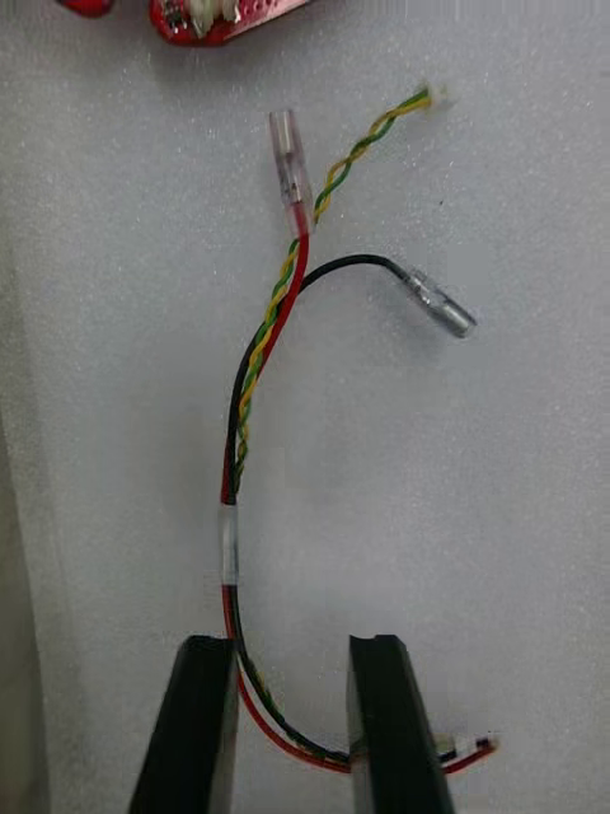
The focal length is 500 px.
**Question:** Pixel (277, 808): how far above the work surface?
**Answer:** ~0.0 centimetres

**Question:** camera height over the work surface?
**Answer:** ~11.5 centimetres

